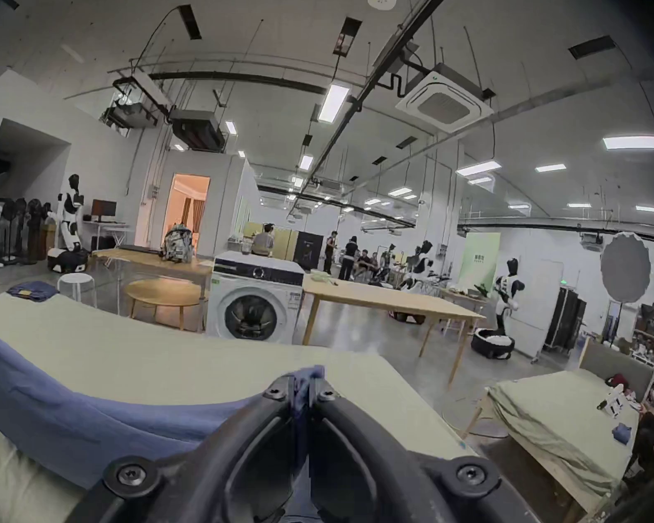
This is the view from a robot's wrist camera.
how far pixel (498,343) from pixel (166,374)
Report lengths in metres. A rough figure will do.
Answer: roughly 3.9 m
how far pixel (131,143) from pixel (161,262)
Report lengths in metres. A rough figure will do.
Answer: roughly 5.8 m
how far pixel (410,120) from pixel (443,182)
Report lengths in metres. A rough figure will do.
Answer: roughly 2.1 m
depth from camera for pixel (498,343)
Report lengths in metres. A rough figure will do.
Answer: roughly 2.8 m
